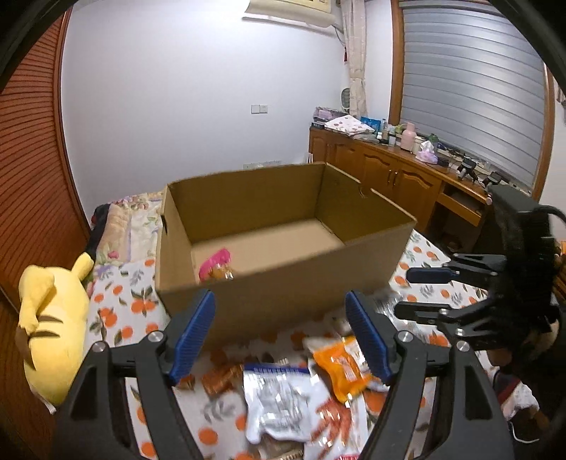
estimated depth of the point at <269, 158> (centimeters) = 215
depth to the point at <226, 82> (centimeters) = 152
camera depth of the point at <386, 240> (centimeters) = 23
the point at <325, 226> distance from lens (centimeters) = 44
measured depth of the point at <291, 263> (centimeters) = 18
viewer distance to the point at <185, 397> (centimeters) = 17
